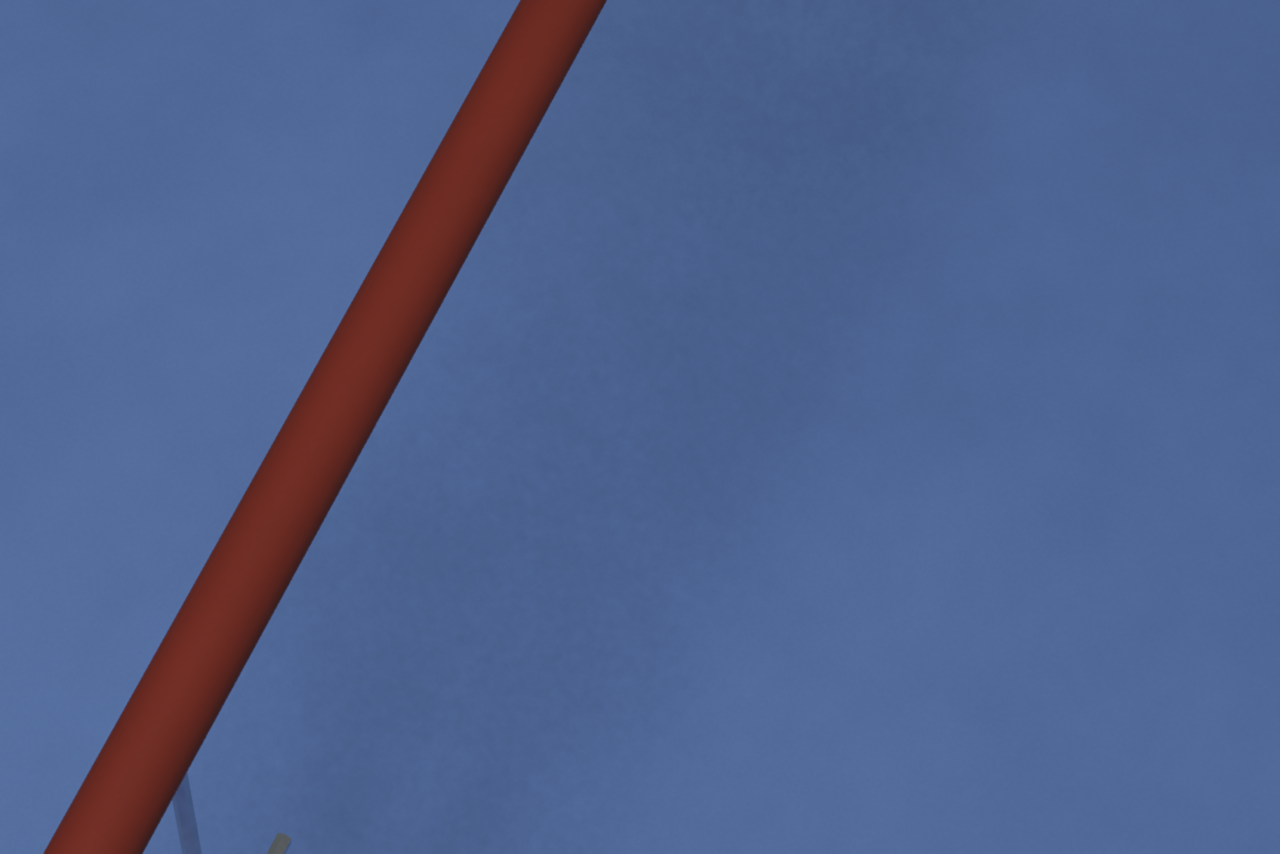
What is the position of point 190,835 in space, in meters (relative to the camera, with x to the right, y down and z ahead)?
(-0.076, 0.069, 0.573)

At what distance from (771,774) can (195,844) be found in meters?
0.18

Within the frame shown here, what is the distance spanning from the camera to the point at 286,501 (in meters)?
0.55

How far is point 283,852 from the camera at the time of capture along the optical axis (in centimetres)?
63.5

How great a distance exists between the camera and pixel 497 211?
0.80 m

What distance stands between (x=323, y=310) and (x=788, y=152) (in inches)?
4.60

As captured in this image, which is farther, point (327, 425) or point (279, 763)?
point (279, 763)

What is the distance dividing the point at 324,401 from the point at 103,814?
80 mm

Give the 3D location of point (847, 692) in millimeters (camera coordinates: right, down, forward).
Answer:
(45, 58, 739)

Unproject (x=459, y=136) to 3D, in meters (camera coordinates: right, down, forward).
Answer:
(-0.031, -0.050, 0.588)

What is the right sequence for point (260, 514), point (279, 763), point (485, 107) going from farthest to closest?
point (279, 763), point (485, 107), point (260, 514)

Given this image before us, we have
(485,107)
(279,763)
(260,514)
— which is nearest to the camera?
(260,514)

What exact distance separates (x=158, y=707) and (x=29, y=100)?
313 millimetres

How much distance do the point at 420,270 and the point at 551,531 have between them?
19.1 centimetres

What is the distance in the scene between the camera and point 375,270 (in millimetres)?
576

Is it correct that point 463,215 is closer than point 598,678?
Yes

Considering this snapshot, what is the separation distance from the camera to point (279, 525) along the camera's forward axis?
551 mm

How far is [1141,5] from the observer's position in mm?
827

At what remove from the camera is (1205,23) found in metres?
0.82

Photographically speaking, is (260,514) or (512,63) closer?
(260,514)

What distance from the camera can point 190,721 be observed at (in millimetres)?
536

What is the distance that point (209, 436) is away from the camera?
30.31 inches
